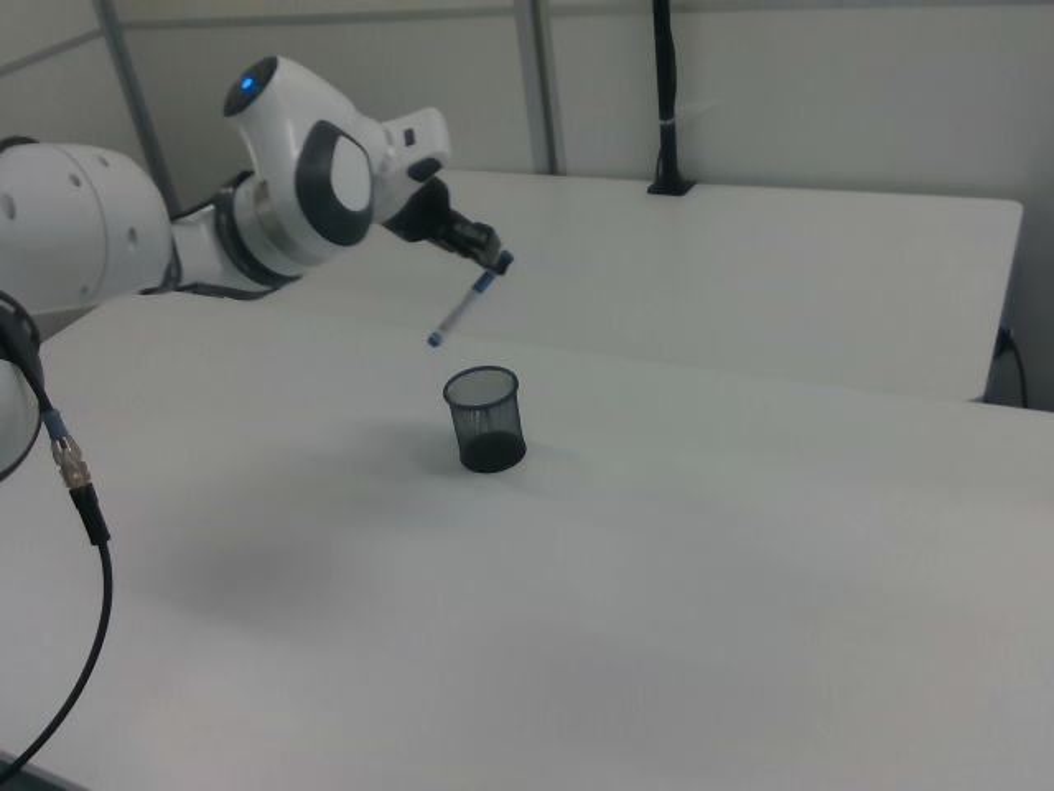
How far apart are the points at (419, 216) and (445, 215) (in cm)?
3.1
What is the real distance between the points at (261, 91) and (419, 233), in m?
0.223
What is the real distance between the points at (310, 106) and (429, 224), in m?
0.184
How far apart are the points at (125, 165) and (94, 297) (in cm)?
9.3
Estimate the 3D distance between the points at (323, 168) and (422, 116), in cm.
15.6
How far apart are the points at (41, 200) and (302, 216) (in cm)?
25.7
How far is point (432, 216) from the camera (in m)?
1.015
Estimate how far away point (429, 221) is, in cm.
101.6
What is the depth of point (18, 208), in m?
0.605
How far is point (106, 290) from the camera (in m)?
0.676
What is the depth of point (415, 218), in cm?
100.6
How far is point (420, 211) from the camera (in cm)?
100.4
